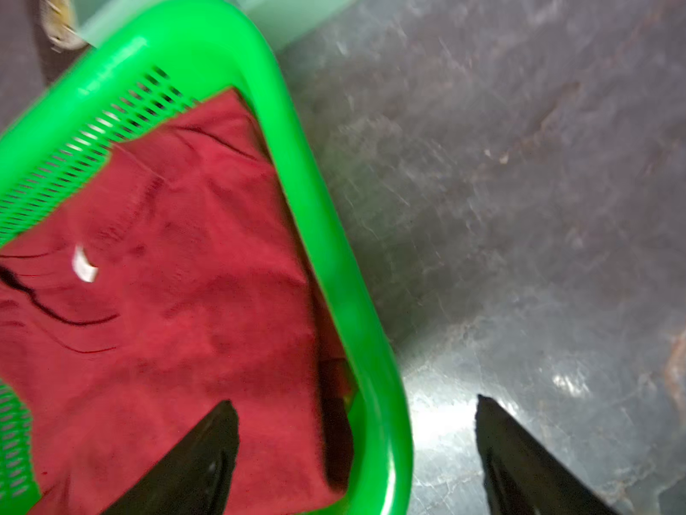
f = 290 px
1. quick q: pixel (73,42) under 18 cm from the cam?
Nope.
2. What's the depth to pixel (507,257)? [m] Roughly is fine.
0.18 m.
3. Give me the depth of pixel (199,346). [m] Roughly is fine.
0.18 m.
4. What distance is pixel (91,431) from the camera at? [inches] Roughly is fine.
9 in.
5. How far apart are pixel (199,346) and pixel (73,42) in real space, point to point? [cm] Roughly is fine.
34 cm.
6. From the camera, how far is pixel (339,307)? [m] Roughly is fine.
0.12 m.
